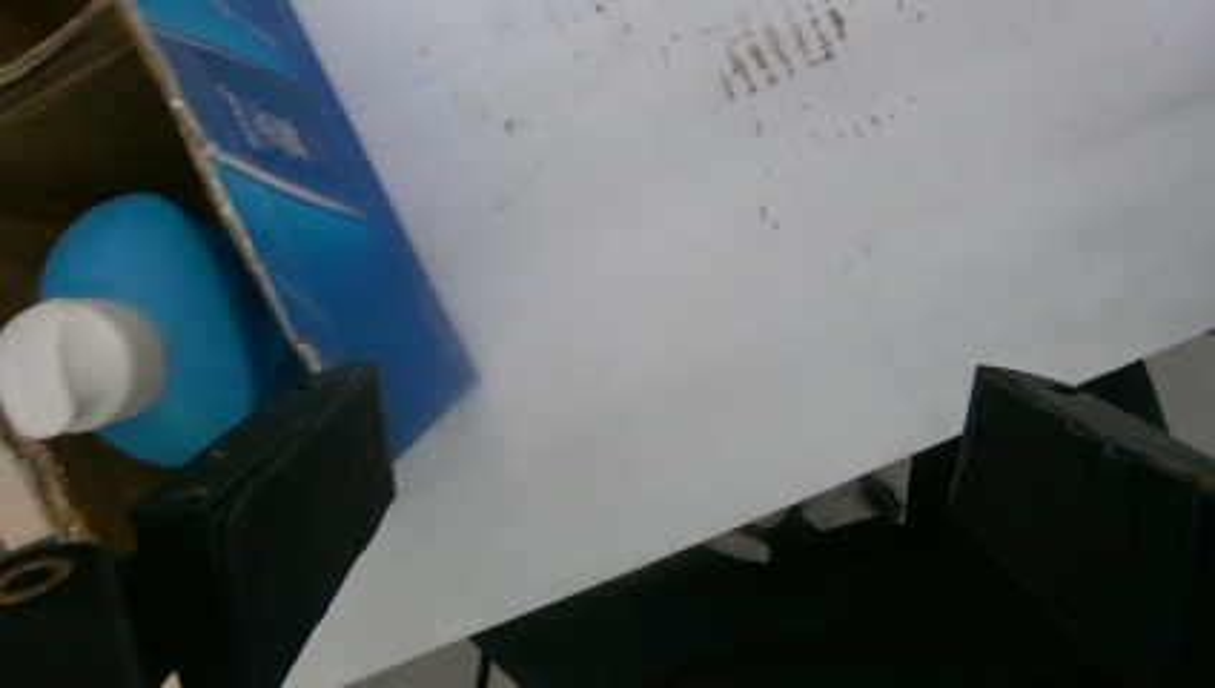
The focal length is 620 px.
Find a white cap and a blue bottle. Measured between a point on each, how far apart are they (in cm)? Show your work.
White cap: pixel (73, 368), depth ≈ 14.4 cm
Blue bottle: pixel (159, 331), depth ≈ 16.9 cm
Difference across the image ≈ 0.9 cm
Depth difference = 16.9 - 14.4 = 2.5 cm
Distance = √(difference across the image² + depth difference²) = √(0.9² + 2.5²) = 2.7 cm
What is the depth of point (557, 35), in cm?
32.2
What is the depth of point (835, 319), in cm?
34.8
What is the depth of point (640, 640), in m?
0.46
